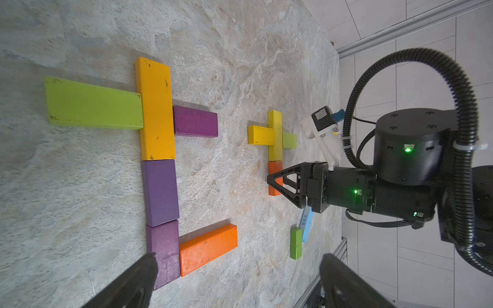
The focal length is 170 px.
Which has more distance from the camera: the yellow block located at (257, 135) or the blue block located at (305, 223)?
The blue block.

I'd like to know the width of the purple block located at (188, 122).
Around 0.029 m.

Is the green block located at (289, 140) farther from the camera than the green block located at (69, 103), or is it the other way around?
The green block located at (289, 140).

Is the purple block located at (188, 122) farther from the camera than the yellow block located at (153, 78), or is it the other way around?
The purple block.

